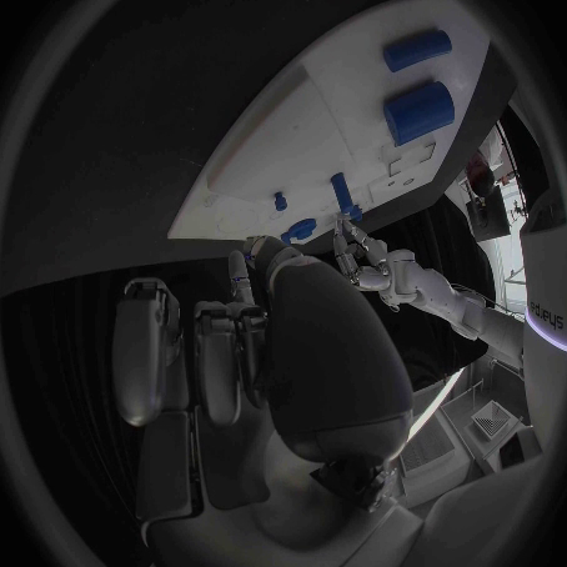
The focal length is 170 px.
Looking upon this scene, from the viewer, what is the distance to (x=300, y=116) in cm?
9.2

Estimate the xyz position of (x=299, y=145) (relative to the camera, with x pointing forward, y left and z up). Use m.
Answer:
(0.117, -0.013, 0.087)

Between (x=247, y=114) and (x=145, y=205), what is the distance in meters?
0.124

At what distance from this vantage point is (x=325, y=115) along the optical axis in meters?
0.095

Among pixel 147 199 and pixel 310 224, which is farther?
pixel 310 224

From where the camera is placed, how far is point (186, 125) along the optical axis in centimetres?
8.6

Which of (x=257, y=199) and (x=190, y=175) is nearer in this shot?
(x=190, y=175)

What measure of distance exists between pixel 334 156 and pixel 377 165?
0.110m

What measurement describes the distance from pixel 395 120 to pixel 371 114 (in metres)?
0.026

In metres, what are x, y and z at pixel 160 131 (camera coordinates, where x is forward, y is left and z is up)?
(0.079, 0.084, 0.084)

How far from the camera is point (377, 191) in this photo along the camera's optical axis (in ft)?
0.902

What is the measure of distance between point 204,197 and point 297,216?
0.173 metres

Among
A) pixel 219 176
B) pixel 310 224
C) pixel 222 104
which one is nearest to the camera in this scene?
pixel 222 104

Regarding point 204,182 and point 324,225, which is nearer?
point 204,182

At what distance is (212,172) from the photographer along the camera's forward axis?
12.1cm

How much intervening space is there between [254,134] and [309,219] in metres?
0.238

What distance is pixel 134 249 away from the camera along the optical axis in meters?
0.178

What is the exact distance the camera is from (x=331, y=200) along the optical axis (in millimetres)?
265

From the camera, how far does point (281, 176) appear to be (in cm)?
14.9

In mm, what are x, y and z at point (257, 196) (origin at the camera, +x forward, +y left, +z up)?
(166, 26, 72)

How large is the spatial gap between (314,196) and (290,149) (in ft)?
0.350

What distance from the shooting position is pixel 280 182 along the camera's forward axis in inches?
6.17

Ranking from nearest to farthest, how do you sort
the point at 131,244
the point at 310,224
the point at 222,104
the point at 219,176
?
the point at 222,104 < the point at 219,176 < the point at 131,244 < the point at 310,224
